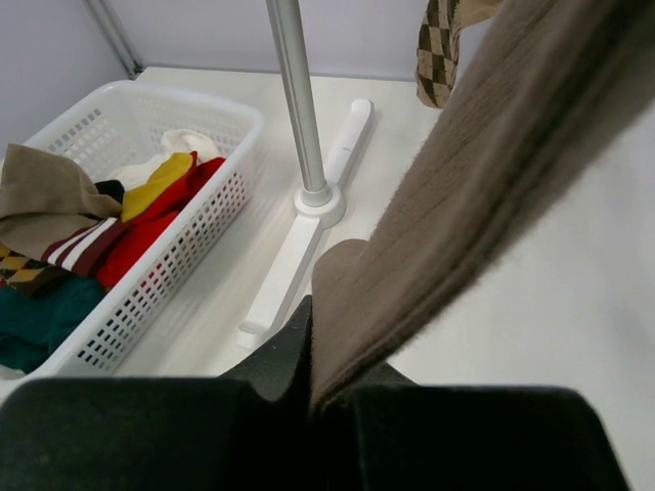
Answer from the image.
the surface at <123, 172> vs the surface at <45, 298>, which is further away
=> The surface at <123, 172>
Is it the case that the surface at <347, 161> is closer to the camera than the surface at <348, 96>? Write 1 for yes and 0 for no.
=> 1
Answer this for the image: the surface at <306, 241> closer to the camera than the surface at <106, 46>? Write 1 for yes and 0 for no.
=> 1
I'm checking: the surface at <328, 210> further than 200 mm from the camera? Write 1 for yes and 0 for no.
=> 1
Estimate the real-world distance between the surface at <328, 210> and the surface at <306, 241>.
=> 45 mm
